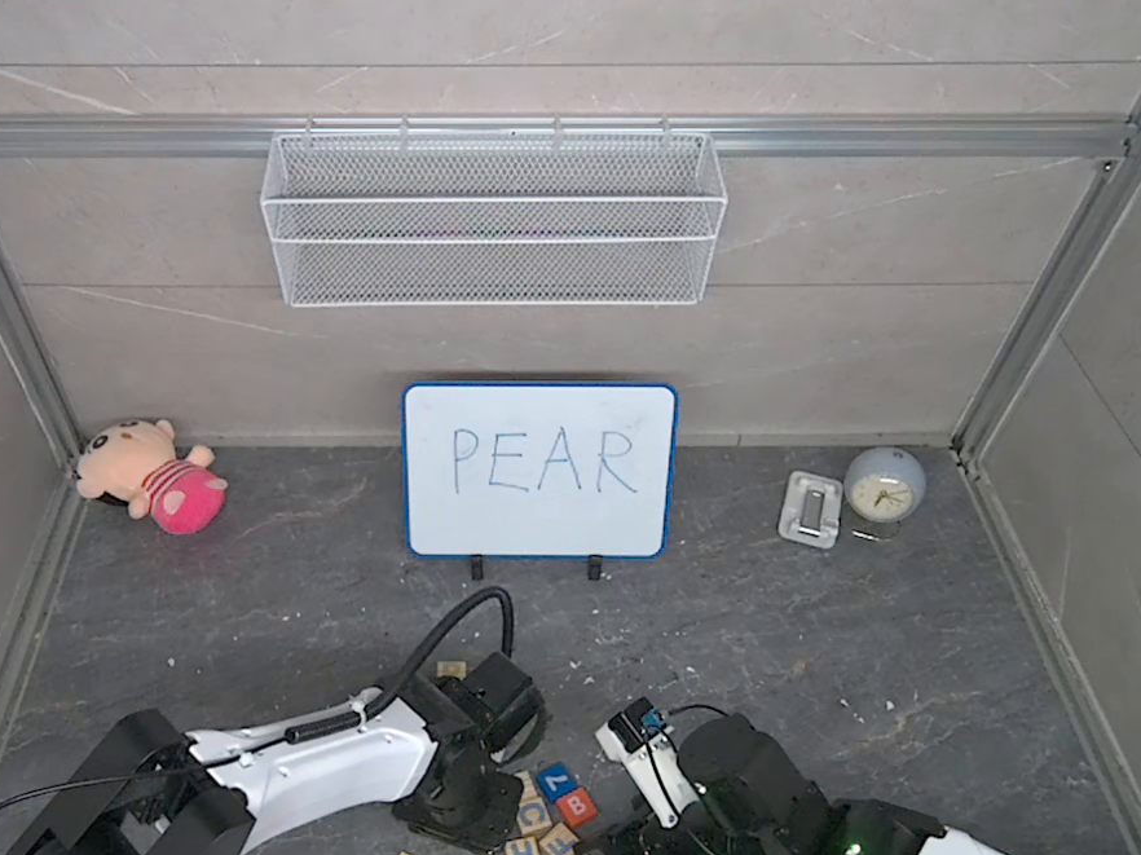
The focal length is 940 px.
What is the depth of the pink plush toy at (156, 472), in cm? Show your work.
Edges: (90, 440), (223, 505)
Actual size ≈ 17.3 cm
Size in pixels = √((223 − 90)² + (505 − 440)²) = 148 px
Depth = focal length × actual size / size in pixels = 940 × 17.3 / 148 = 109.9 cm
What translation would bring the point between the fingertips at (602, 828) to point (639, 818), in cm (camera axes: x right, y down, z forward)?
1.7, -3.7, -8.9
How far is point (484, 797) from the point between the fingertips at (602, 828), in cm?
10.9
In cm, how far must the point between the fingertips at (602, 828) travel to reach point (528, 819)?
11.0
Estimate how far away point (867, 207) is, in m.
1.013
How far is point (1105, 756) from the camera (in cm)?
101.4
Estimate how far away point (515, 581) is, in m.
1.089
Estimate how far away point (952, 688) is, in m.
1.007
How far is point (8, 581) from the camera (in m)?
1.141
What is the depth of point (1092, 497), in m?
1.064
